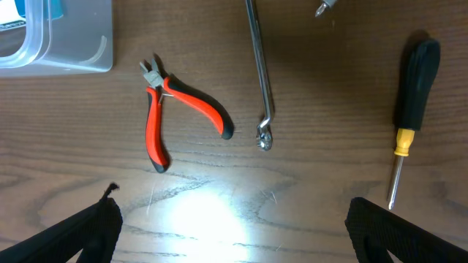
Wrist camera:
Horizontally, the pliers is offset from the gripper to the left.
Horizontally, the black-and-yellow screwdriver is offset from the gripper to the right.
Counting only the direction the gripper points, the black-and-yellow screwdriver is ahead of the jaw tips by 0.13 m.
